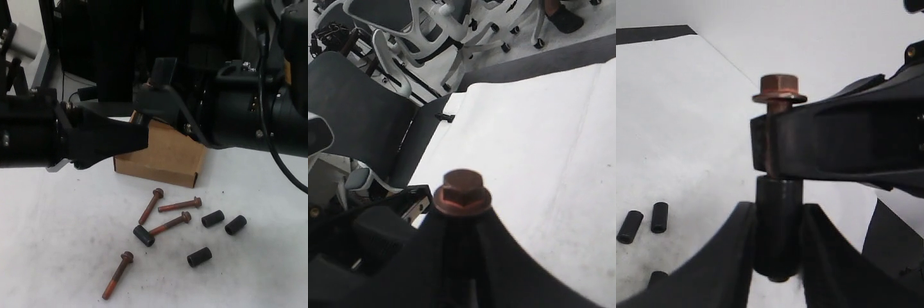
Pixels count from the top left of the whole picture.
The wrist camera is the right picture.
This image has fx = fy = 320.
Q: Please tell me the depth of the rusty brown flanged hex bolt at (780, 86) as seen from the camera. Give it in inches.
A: It's 4 in away.
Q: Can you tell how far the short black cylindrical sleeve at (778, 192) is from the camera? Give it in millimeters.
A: I'd estimate 108 mm.
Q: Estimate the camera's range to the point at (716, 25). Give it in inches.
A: Maybe 30 in.
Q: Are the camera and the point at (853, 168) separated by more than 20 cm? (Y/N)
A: N
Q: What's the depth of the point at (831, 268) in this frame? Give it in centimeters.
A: That's 8 cm.
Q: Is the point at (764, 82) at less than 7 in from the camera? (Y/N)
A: Y
